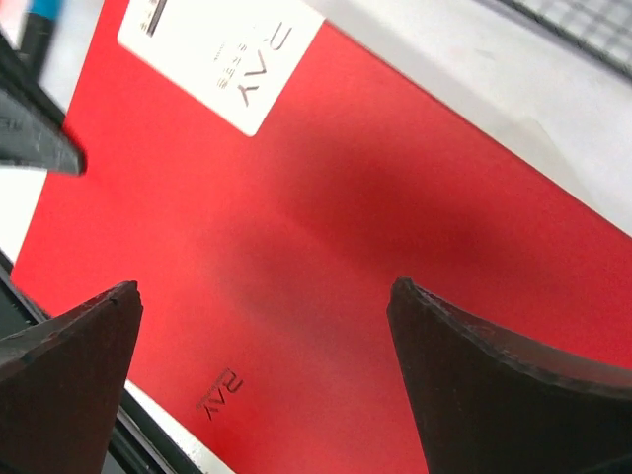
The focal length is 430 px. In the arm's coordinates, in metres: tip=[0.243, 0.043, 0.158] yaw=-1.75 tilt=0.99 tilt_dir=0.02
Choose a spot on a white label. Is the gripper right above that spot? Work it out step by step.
White label: at (218, 59)
Spot straight below the gripper: (297, 283)
Offset right in the image: about -0.027 m
Offset up in the image: about 0.100 m
Image right, in the arm's axes = (cos(yaw), sin(yaw)) = (cos(-1.75), sin(-1.75)) = (-0.178, -0.984)
Image up, in the arm's axes = (-sin(yaw), cos(yaw)) = (0.984, -0.178)
Move = offset right * image right + offset up * image up = -0.027 * (-0.178, -0.984) + 0.100 * (0.984, -0.178) = (0.103, 0.009) m
Target = tip + move = (0.243, 0.043) + (0.103, 0.009) = (0.346, 0.052) m
Length of the move = sqrt(0.103^2 + 0.009^2) = 0.103 m
Lined up (within 0.02 m)? 0.103 >= 0.02, so no
